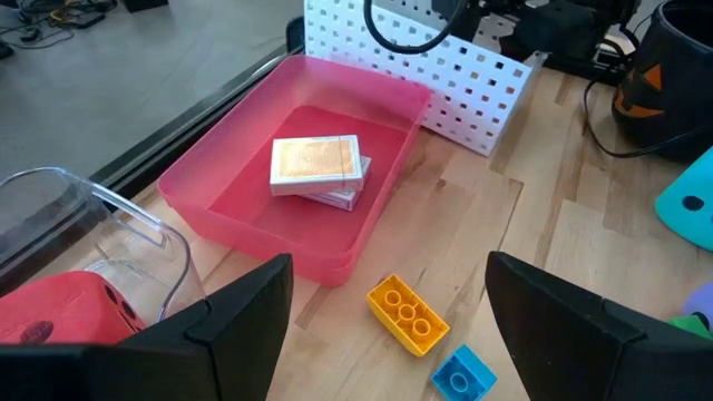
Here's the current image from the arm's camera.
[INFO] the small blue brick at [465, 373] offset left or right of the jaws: right: 2.5 in
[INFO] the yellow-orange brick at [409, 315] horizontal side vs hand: right
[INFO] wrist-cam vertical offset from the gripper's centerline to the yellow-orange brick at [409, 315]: down: 5.2 in
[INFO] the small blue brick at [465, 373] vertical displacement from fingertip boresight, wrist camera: down: 5.7 in
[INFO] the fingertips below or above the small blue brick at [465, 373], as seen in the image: above
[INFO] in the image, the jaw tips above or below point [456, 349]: above
